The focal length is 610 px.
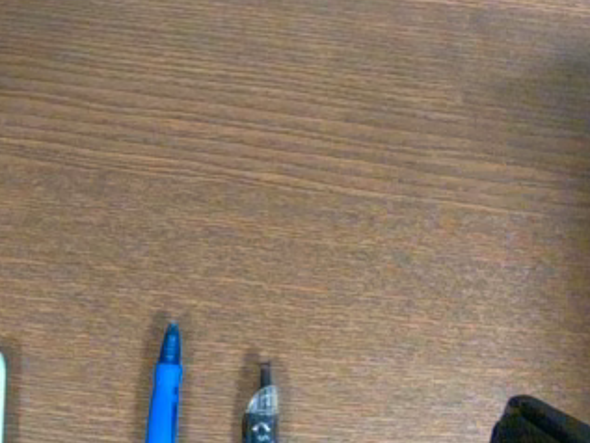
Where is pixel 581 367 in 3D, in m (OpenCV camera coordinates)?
(0.123, 0.064, 0.282)

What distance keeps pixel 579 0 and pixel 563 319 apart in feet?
0.534

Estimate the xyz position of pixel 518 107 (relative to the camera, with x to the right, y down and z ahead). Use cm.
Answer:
(10.6, -5.5, 30.7)

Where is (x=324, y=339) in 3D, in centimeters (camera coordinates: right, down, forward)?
(1.2, 5.1, 26.5)

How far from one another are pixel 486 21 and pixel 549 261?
4.80 inches

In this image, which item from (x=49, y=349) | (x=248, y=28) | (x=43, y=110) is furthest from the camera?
(x=248, y=28)

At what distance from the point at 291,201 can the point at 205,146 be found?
4.7 centimetres

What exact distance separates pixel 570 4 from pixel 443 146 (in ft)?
0.348

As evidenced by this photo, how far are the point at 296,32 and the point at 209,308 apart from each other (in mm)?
140

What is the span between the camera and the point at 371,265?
276mm

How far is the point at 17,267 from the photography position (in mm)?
249

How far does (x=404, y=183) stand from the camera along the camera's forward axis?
0.945 feet

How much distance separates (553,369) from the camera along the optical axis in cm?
28.0

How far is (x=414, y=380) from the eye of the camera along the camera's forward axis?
268 mm

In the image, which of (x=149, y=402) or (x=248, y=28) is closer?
(x=149, y=402)

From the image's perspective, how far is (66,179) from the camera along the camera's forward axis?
10.28 inches

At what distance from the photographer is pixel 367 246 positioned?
0.278 metres

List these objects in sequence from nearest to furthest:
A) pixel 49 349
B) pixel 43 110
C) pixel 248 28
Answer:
pixel 49 349, pixel 43 110, pixel 248 28

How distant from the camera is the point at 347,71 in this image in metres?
0.296

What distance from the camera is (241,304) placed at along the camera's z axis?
10.32 inches

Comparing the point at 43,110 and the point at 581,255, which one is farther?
the point at 581,255

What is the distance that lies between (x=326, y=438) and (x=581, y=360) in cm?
11.8

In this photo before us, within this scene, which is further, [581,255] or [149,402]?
[581,255]
